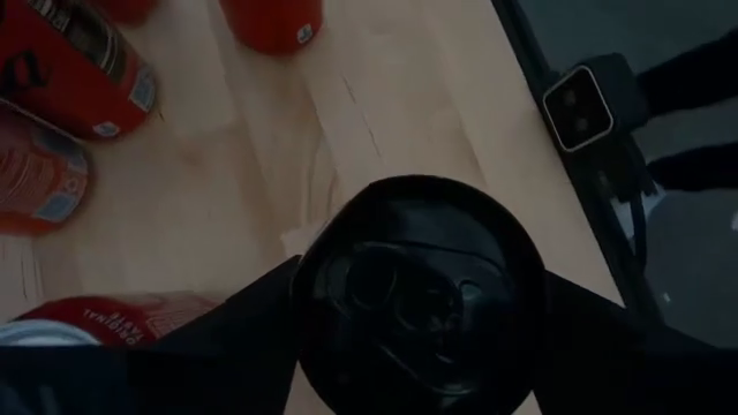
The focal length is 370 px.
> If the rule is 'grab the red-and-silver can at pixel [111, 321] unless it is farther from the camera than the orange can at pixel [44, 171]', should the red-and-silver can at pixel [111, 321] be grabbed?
yes
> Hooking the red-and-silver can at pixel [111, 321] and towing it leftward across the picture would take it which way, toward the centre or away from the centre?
away from the centre
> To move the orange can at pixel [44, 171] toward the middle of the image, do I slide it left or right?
right
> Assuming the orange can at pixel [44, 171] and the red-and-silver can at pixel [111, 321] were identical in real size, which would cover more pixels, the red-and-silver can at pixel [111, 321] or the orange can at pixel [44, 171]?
the red-and-silver can
